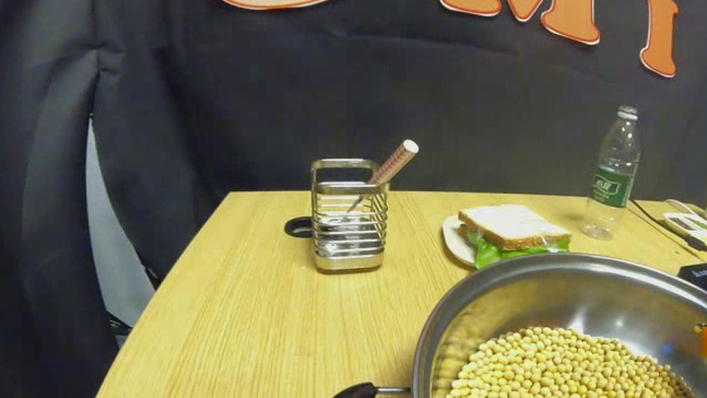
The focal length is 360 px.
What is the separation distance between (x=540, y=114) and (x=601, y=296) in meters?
0.513

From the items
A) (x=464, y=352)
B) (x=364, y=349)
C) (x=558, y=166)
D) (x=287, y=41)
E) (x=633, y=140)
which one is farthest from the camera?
(x=558, y=166)

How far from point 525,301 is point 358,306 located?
0.465 ft

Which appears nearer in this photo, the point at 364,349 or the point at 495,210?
the point at 364,349

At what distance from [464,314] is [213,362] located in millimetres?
182

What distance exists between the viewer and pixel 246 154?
648mm

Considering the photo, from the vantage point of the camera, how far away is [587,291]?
9.03 inches

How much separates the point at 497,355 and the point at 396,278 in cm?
14.7

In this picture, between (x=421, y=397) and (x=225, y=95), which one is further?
(x=225, y=95)

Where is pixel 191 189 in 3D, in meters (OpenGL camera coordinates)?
(-0.342, 0.030, -0.684)

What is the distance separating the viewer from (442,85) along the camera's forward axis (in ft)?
1.945

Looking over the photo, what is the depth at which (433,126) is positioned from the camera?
628 mm

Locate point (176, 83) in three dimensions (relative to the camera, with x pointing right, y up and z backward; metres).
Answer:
(-0.343, 0.260, -0.582)

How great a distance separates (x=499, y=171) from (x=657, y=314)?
51.1cm

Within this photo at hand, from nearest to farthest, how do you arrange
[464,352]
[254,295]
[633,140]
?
[464,352] < [254,295] < [633,140]

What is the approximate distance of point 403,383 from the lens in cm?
20.9

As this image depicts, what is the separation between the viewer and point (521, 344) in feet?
0.714

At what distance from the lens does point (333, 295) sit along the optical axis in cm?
30.5

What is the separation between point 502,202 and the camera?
0.564 metres

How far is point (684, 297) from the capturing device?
0.178 meters

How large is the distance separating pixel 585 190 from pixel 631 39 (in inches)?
17.34

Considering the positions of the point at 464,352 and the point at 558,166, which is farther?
the point at 558,166

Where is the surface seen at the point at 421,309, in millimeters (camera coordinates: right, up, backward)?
(59, -112, -292)
